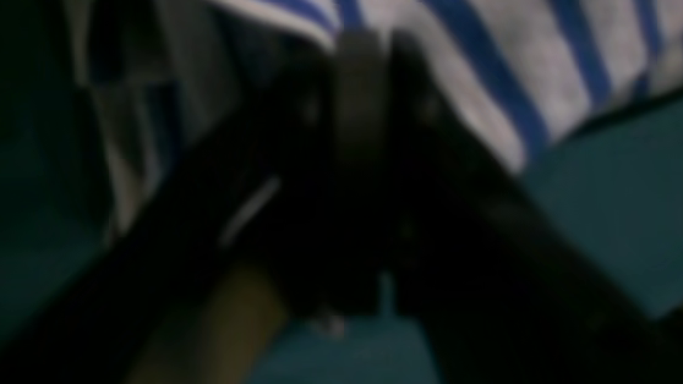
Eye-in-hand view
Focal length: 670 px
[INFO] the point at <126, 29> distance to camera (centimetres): 12.7
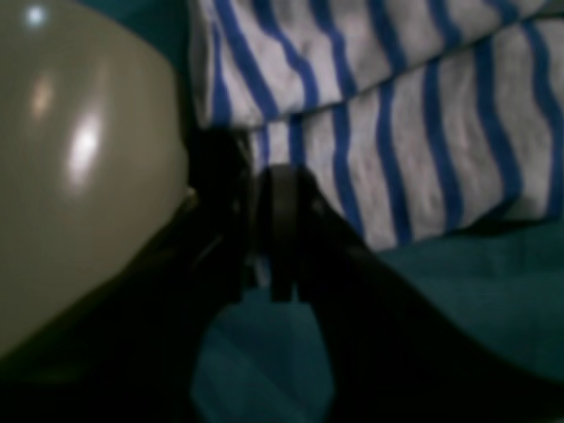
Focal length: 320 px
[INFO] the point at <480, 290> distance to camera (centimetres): 13.2
